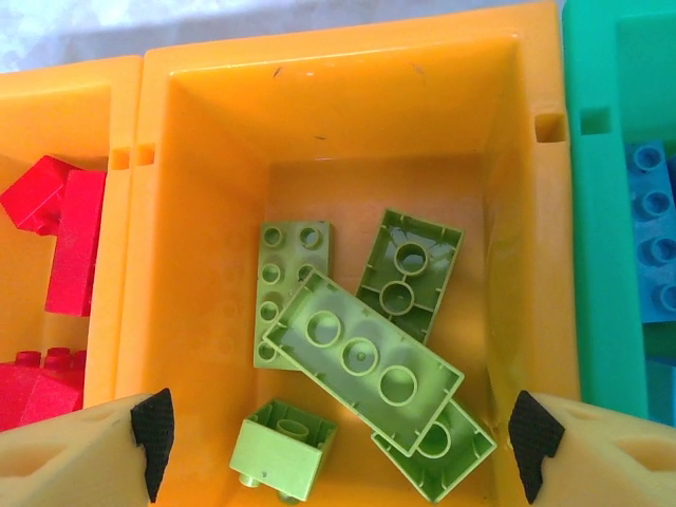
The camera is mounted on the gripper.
When passing the blue lego located at (x=653, y=210) over to the lime green lego located at (x=282, y=446), does the object travel rightward in the photo?
(A) no
(B) yes
Answer: A
A puck slides from the blue lego located at (x=653, y=210) horizontally toward the right border of the image. Will it go over the image's central vertical line?
(A) yes
(B) no
Answer: B
